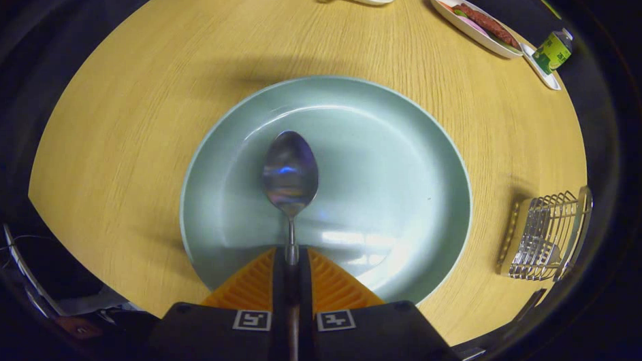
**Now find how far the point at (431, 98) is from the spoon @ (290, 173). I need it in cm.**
16.4 cm

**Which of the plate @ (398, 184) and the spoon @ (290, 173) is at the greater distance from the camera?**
The plate

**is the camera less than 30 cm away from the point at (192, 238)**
Yes

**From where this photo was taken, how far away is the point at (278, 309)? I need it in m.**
0.076 m

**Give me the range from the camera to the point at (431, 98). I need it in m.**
0.188 m

